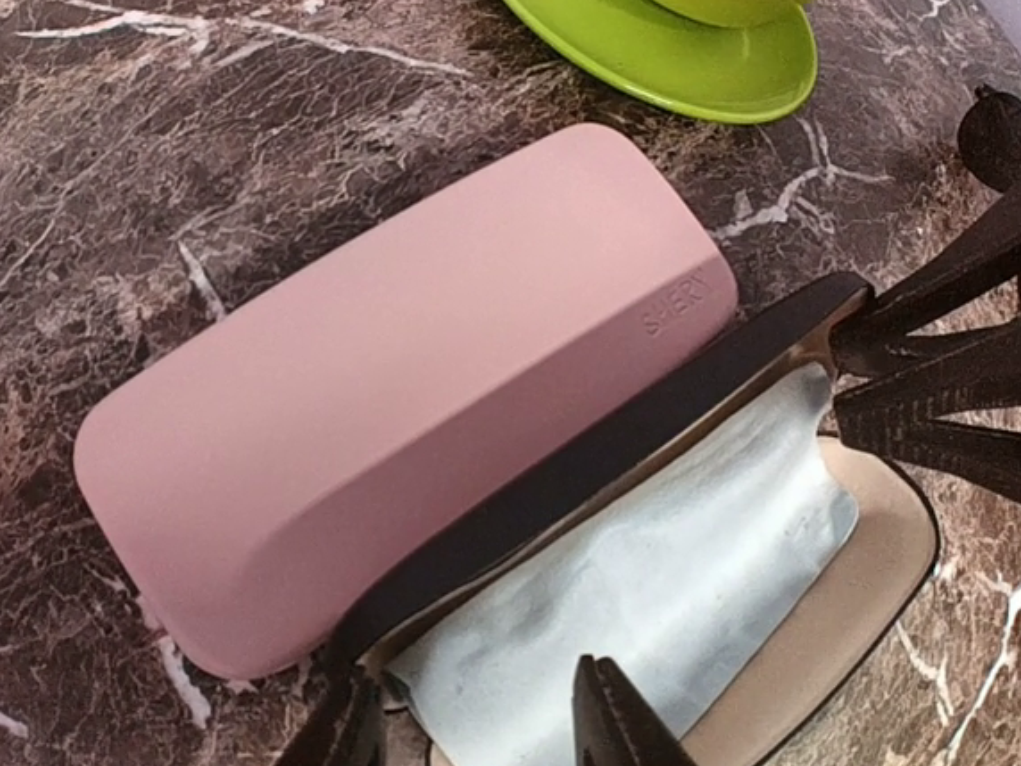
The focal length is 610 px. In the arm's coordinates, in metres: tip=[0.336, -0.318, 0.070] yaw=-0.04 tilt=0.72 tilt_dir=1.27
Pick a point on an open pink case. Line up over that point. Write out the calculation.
Open pink case: pixel (393, 397)
Where the gripper would land: (448, 654)
Offset right in the picture ≈ -0.012 m
Offset up in the picture ≈ 0.055 m
Picture right, in the arm's axes = (cos(yaw), sin(yaw)) = (cos(-0.04), sin(-0.04)) = (0.999, -0.040)
Picture up, in the arm's axes = (-sin(yaw), cos(yaw)) = (0.040, 0.999)
Move = offset right * picture right + offset up * picture up = -0.012 * (0.999, -0.040) + 0.055 * (0.040, 0.999) = (-0.010, 0.055) m
New position = tip + move = (0.336, -0.318) + (-0.010, 0.055) = (0.326, -0.263) m
Distance to move = sqrt((-0.010)^2 + 0.055^2) = 0.056 m
Lined up before moving (within 0.02 m)? 0.056 >= 0.02, so no
